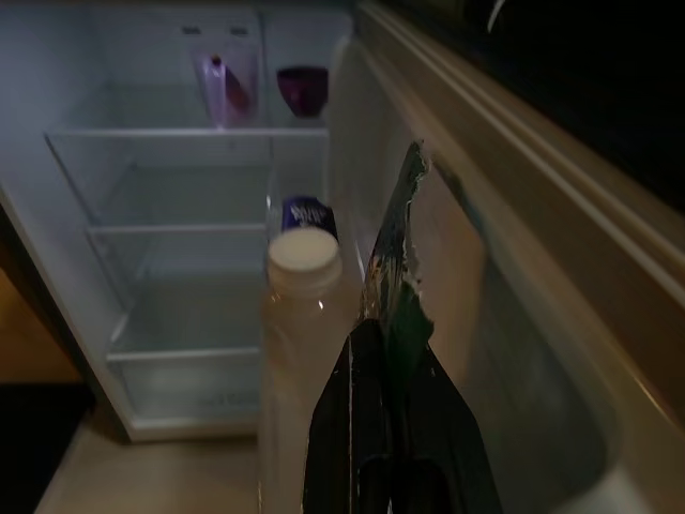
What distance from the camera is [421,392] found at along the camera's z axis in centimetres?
7.4

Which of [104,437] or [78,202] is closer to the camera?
[78,202]

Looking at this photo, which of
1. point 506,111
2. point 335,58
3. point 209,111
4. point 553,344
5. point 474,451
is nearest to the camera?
point 474,451

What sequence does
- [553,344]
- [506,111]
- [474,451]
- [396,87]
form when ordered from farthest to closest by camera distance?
1. [396,87]
2. [506,111]
3. [553,344]
4. [474,451]

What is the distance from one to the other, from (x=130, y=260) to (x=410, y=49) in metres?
0.798

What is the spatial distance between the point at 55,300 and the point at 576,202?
2.506 ft

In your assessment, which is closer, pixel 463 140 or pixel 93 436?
pixel 463 140

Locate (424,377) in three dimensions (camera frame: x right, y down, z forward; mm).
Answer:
(14, 23, 77)

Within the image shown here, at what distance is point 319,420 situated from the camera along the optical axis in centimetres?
7.2

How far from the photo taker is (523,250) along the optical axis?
139 mm

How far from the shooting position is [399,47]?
0.885 feet

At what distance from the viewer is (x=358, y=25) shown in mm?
411

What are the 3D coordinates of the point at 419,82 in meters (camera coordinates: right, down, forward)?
(0.040, -0.091, 0.238)

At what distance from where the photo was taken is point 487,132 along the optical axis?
16.4 cm

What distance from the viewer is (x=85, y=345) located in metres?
0.740

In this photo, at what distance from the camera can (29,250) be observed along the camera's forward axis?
0.619m

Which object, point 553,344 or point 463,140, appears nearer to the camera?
point 553,344

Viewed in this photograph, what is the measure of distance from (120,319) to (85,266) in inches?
6.23

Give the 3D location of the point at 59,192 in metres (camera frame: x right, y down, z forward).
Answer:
(-0.452, -0.089, 0.675)

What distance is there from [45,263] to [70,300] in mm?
85

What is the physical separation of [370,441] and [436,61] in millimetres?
211

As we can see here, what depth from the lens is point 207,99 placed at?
0.616 metres

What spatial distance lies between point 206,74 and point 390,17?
0.363m
